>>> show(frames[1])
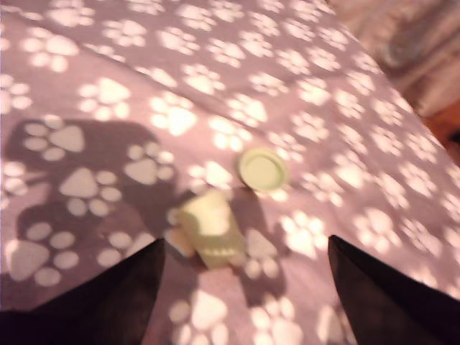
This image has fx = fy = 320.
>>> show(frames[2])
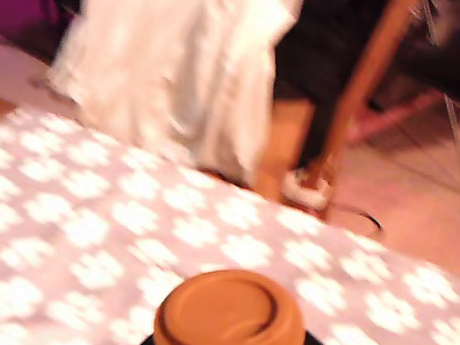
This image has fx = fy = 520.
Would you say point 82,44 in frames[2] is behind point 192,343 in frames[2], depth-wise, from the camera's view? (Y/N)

Y

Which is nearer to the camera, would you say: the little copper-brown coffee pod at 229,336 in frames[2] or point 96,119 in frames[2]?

little copper-brown coffee pod at 229,336 in frames[2]

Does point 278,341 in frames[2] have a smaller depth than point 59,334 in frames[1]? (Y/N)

N

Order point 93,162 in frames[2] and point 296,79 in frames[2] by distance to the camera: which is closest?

point 93,162 in frames[2]

